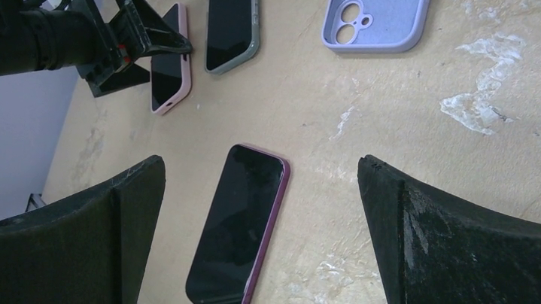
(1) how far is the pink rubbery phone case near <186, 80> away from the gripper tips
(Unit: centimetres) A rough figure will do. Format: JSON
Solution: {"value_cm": 26}
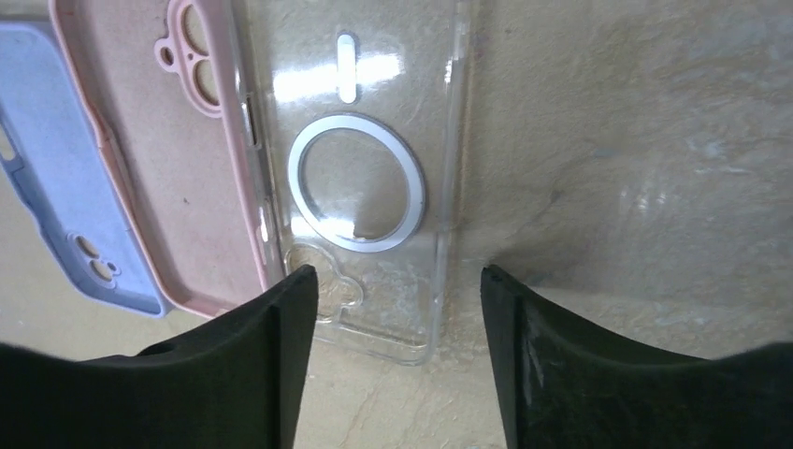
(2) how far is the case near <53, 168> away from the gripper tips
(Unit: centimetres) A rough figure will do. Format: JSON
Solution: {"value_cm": 19}
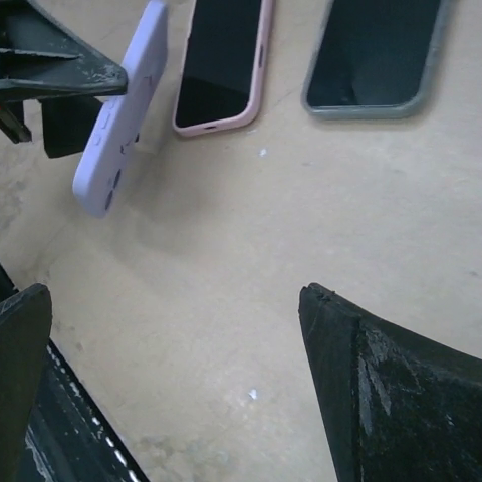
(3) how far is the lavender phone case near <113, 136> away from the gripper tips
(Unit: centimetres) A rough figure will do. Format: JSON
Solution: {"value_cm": 16}
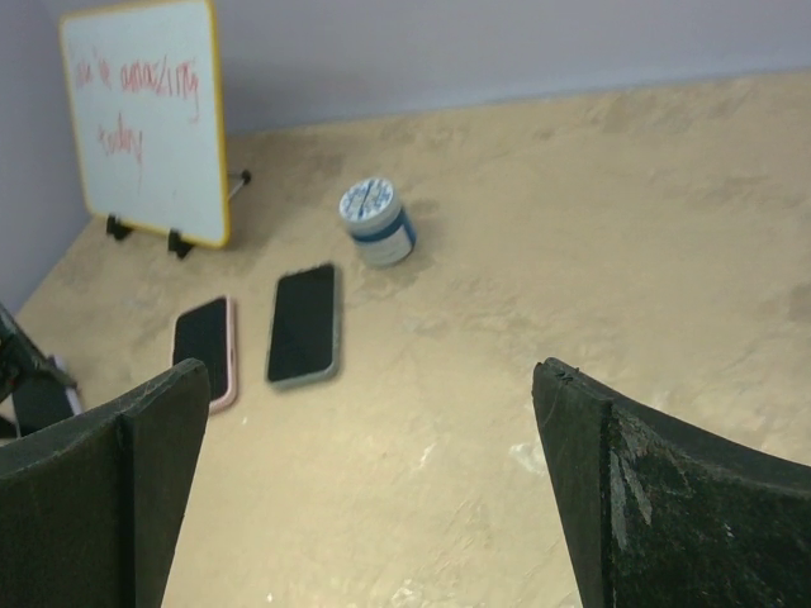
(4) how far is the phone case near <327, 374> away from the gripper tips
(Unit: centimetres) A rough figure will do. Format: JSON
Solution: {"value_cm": 37}
